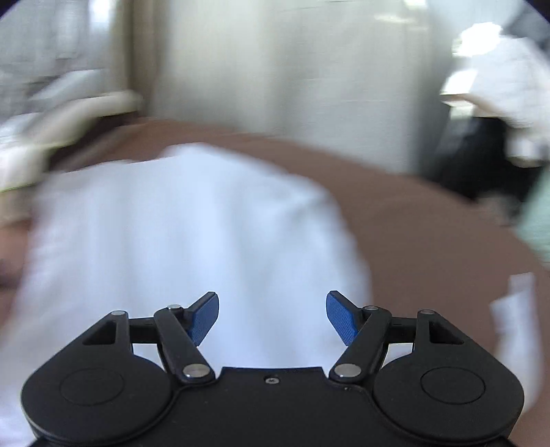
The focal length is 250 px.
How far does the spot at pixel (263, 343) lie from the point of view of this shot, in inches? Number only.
8
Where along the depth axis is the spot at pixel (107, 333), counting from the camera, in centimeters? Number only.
7
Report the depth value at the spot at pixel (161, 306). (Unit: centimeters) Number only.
21
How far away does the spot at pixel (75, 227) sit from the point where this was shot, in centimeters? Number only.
27
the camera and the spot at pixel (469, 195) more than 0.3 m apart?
Yes
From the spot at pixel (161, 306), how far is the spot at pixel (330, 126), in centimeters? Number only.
60
